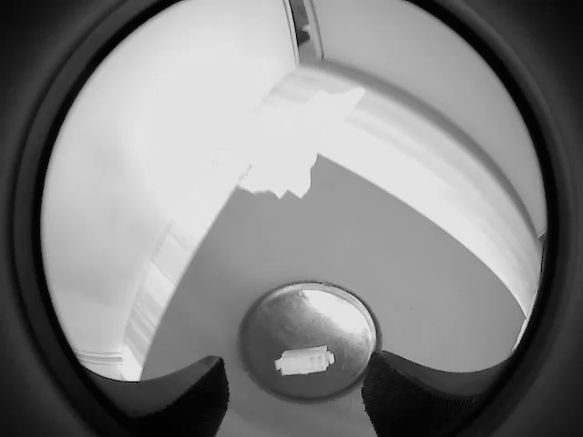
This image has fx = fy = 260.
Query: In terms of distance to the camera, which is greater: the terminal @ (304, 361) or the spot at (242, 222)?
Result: the spot at (242, 222)
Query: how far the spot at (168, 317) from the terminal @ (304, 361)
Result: 10.3 cm
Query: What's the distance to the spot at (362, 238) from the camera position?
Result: 14.9 cm
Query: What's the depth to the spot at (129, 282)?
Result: 14.9 cm
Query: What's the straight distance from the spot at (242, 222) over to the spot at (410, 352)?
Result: 14.0 cm
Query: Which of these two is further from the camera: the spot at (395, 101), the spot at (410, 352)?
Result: the spot at (395, 101)
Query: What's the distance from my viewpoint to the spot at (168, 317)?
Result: 15.4 cm
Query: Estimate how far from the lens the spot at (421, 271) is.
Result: 13.8 cm
